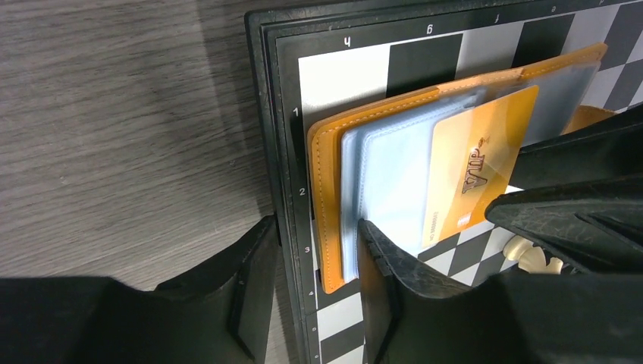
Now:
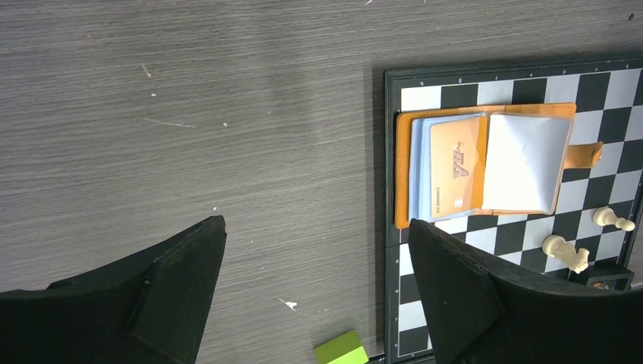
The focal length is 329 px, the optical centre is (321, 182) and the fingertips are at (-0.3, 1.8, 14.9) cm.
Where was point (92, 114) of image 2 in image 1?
out of view
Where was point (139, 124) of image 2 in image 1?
out of view
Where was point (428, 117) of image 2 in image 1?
[370, 119]
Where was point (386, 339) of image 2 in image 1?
out of view
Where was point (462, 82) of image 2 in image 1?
[435, 32]
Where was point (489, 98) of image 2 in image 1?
[478, 57]
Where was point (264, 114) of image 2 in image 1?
out of view
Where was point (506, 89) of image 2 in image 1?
[509, 39]
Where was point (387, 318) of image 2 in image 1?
out of view
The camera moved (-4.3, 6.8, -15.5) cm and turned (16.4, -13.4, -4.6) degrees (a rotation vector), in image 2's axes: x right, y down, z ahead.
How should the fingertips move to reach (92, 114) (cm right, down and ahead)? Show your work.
Same point in image 1: out of view, so can't triangulate
Estimated depth: about 24.2 cm
Right of the camera: about -17.1 cm
Down from the camera: about -5.1 cm
Offset = (right, down, depth) - fingertips = (-17.1, -5.1, 24.2) - (-0.3, 1.8, 14.9) = (-16.8, -6.9, 9.3) cm
Is that point where the fingertips would close? no
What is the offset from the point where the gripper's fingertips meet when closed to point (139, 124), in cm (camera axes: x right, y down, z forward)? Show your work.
Same point in image 1: out of view, so can't triangulate
Estimated depth: about 25.1 cm
Right of the camera: about -14.1 cm
Down from the camera: about -4.5 cm
Offset = (right, down, depth) - fingertips = (-14.1, -4.5, 25.1) - (-0.3, 1.8, 14.9) = (-13.8, -6.3, 10.2) cm
Is that point where the fingertips would close? no
